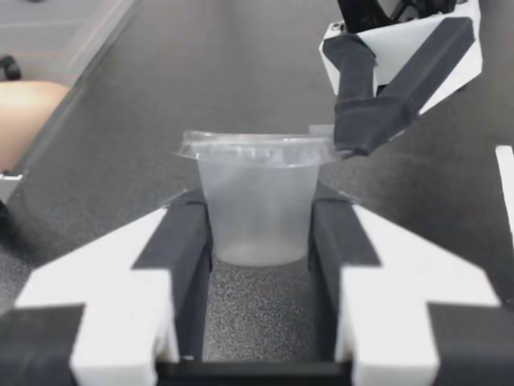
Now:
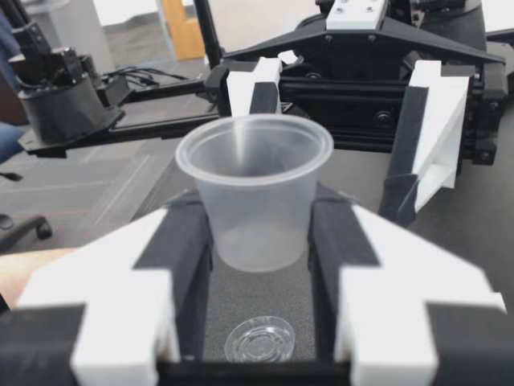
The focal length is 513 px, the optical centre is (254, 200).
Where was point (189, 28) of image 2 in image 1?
out of view
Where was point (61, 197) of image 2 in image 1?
[30, 36]
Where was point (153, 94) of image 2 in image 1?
out of view
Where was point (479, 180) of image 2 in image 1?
[498, 23]
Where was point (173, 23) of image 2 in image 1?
out of view
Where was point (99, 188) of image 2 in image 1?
[72, 28]
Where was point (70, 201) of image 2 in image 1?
[40, 41]
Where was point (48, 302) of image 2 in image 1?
on the gripper
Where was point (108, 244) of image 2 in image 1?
on the gripper
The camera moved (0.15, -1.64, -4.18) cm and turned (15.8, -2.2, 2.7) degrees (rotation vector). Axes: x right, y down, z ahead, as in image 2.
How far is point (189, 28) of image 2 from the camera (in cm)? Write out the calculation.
Match in image 1: out of view, so can't triangulate
Estimated depth ≈ 314.6 cm
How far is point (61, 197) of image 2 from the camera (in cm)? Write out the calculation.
Match in image 1: (30, 36)
Lens distortion: small
With the camera's turn undone = (30, 36) rotated by (-15.8, 2.2, -2.7) degrees = (59, 194)
Shift in y = 194 − 197 = -3 px, too small to triangulate
Estimated depth ≈ 222.5 cm
